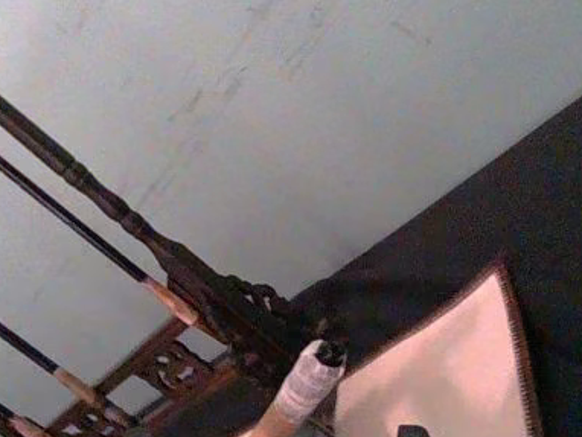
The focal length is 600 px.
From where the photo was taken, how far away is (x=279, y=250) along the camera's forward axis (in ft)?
1.700

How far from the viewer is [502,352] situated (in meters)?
0.268

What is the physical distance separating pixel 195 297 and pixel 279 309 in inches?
2.37

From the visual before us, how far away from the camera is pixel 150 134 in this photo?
0.478m

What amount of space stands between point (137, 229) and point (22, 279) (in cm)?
34.4

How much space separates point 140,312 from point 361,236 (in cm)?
24.8

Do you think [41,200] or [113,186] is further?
[113,186]

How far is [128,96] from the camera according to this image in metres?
0.462

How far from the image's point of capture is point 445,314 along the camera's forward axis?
0.320m

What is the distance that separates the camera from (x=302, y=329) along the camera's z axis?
0.385 metres

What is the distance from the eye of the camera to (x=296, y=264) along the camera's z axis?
20.59 inches

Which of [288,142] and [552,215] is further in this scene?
[288,142]

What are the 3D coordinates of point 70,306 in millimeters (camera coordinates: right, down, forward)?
(-234, 94, 616)

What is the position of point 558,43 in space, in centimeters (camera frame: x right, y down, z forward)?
(16.3, -10.7, 38.5)

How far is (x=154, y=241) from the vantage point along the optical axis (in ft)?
1.097

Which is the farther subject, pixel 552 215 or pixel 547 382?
pixel 552 215

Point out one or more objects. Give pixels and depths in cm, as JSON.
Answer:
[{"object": "brush", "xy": [275, 430], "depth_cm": 21.5}]

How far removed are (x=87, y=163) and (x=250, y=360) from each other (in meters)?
0.259
